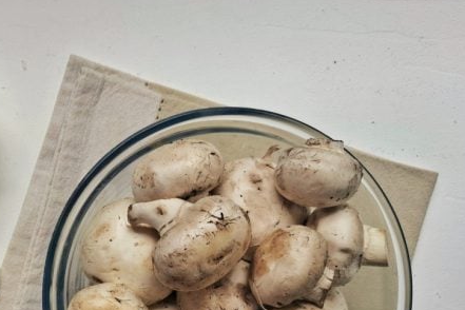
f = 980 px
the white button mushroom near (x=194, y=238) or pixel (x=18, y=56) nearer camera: The white button mushroom near (x=194, y=238).
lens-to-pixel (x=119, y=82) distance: 0.625m.
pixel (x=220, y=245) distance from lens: 0.486m.
